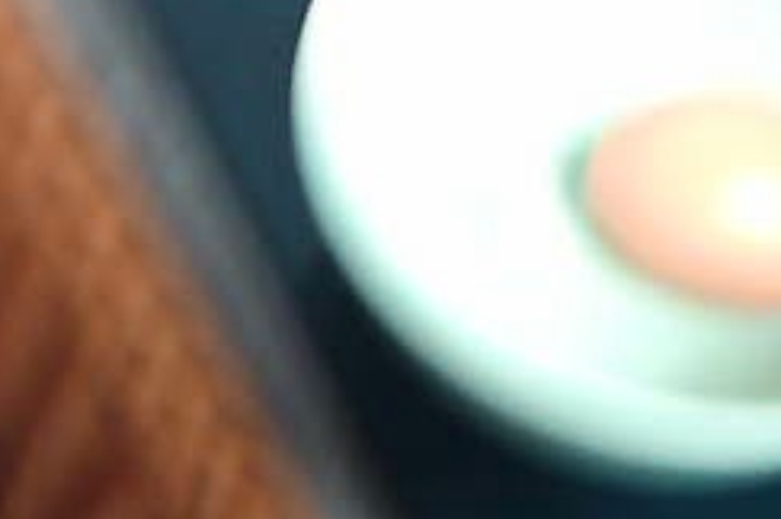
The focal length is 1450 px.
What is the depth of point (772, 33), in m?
0.31
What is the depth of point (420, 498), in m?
0.28
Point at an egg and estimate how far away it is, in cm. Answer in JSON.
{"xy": [744, 200], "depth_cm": 29.7}
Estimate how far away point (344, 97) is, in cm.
25.2
